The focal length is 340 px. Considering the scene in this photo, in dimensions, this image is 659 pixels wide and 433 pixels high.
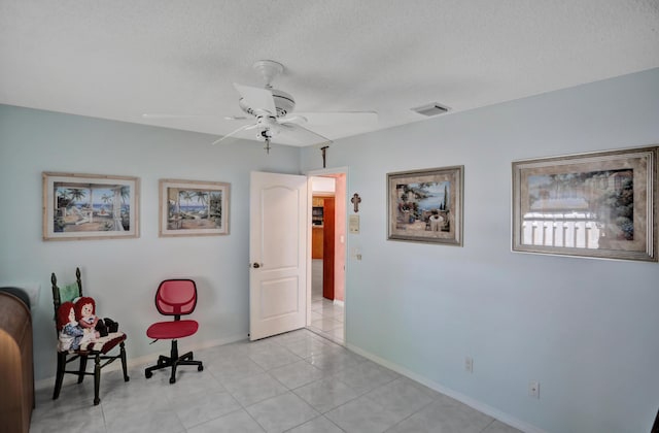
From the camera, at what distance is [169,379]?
3225mm

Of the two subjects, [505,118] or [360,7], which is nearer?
[360,7]

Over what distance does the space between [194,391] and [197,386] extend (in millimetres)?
90

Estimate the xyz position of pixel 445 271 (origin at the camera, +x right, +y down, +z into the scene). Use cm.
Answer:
(104, 50, 308)

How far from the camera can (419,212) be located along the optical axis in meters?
3.27

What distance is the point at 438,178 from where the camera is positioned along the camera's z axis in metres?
3.12

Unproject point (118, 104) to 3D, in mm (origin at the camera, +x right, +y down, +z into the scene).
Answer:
(-1770, -939, 2875)

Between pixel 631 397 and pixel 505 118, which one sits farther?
pixel 505 118

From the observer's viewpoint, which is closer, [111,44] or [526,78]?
[111,44]

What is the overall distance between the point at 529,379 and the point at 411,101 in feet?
7.56

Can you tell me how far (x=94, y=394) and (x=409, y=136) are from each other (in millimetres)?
3654

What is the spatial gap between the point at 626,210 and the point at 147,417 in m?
3.64

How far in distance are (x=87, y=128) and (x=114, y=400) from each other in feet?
8.02

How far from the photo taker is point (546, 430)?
2473 mm

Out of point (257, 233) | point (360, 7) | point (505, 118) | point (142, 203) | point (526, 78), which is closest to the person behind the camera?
point (360, 7)

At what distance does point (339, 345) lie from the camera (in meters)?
4.12

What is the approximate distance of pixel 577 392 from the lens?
2336 millimetres

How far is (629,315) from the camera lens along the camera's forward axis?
2137 mm

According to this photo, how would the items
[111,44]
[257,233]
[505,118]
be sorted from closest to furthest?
1. [111,44]
2. [505,118]
3. [257,233]

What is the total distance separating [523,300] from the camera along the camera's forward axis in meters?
2.59

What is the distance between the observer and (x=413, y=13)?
5.04ft

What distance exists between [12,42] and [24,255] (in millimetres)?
1950

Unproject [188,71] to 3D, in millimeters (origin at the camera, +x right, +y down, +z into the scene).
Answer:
(-901, -927, 2191)
